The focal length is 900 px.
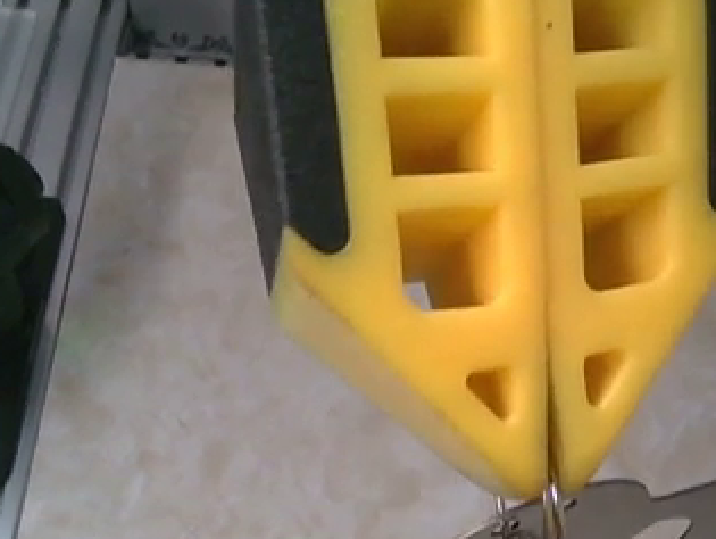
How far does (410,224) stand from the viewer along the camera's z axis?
88mm

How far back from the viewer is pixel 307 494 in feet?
1.716

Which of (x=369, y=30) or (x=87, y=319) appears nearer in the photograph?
(x=369, y=30)

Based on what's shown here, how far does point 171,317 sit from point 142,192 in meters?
0.106

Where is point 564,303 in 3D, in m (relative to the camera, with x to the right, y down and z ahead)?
(0.021, 0.003, 0.090)

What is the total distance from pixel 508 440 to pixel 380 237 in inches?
0.98

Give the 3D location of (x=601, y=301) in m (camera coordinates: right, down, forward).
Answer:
(0.025, 0.003, 0.090)

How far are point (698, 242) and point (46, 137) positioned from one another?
631 mm

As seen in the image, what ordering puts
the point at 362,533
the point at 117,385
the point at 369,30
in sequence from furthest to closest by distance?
the point at 117,385 > the point at 362,533 > the point at 369,30

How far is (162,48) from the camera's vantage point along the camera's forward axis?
784 millimetres

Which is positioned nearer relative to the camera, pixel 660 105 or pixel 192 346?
pixel 660 105

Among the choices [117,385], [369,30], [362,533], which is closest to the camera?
[369,30]

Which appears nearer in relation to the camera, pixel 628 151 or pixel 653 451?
pixel 628 151

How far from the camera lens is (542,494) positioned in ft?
0.313

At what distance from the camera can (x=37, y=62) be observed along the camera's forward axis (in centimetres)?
70.5

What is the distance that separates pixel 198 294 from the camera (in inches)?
23.59

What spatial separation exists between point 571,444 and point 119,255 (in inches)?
21.57

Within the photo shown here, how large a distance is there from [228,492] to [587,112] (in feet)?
1.515

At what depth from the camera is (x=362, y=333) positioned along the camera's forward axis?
8.6 cm

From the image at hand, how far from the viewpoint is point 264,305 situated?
23.53 inches

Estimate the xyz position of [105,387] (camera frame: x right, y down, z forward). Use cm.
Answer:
(-14.7, 7.0, 55.4)

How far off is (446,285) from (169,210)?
555 millimetres

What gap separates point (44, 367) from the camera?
0.559m
